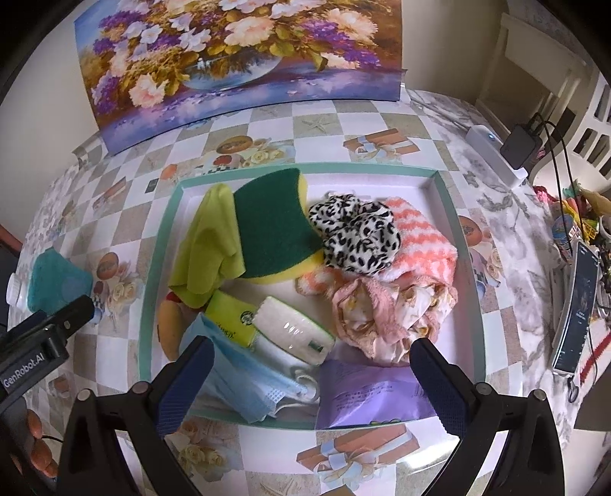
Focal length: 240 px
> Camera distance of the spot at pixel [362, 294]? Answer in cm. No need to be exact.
15 centimeters
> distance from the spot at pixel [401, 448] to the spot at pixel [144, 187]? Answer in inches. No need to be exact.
18 inches
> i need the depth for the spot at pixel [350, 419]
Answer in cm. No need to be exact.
13 centimeters
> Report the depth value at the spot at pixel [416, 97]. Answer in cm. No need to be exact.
33 centimeters
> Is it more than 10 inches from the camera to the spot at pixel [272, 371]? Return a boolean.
False
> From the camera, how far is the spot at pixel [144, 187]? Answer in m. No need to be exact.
0.27 meters
